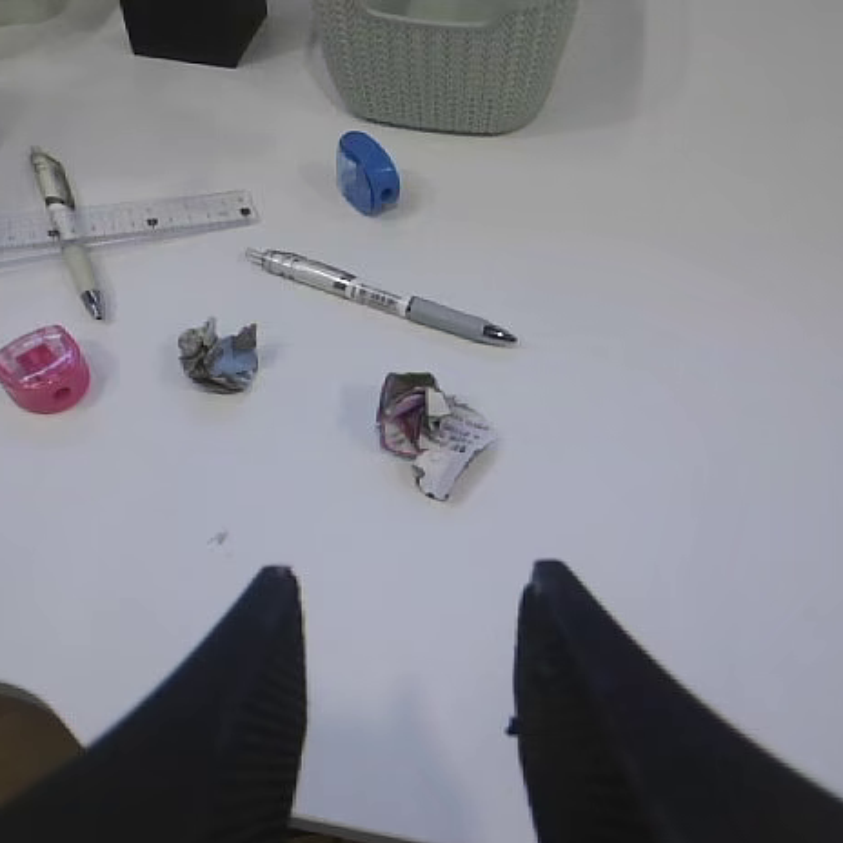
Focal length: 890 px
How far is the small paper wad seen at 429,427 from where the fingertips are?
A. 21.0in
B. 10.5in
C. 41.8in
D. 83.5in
B

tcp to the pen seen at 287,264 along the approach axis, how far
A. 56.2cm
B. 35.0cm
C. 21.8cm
B

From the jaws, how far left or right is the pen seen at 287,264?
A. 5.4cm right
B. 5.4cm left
B

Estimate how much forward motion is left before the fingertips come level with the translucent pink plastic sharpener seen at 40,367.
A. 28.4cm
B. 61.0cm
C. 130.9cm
A

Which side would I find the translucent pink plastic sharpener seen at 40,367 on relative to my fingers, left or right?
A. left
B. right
A

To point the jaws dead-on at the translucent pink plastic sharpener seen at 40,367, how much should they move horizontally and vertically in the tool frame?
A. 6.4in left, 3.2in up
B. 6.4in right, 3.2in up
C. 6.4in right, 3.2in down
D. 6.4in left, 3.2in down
D

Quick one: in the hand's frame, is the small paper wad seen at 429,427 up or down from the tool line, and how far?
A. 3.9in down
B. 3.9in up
A

